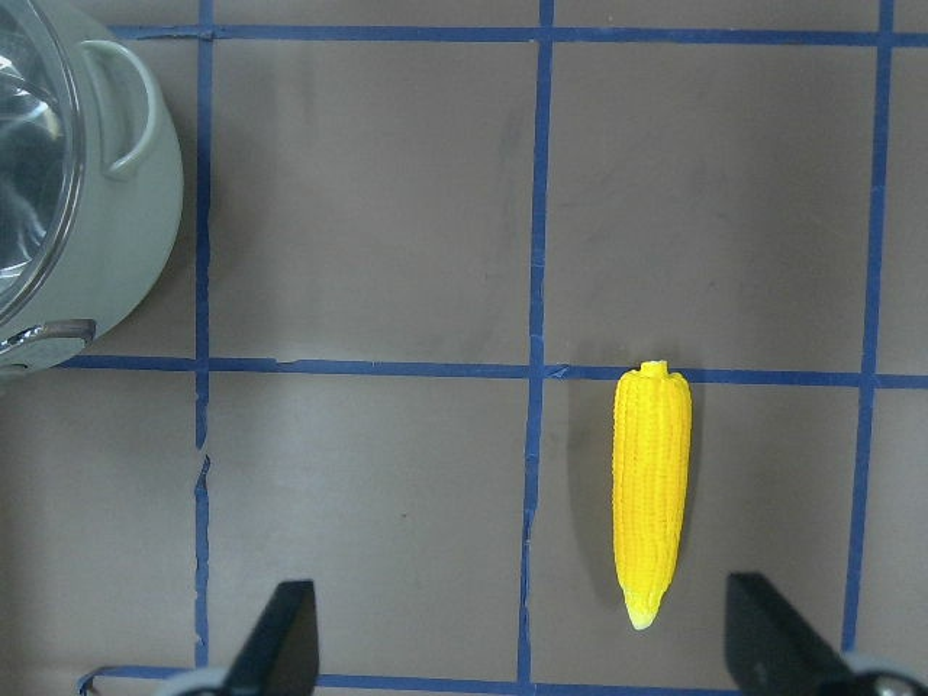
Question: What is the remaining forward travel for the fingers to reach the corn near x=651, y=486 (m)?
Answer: about 0.281 meters

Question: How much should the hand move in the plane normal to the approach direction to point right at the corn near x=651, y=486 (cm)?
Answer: right 10.8 centimeters / down 6.2 centimeters

